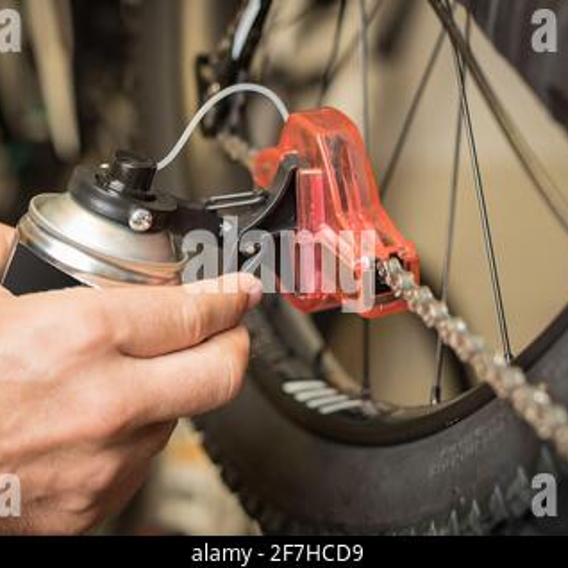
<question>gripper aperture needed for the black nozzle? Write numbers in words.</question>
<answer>Two centimetres.</answer>
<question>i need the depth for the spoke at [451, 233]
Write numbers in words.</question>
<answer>Sixty-seven centimetres.</answer>
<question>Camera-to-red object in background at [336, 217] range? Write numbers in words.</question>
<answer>Fifty-five centimetres.</answer>
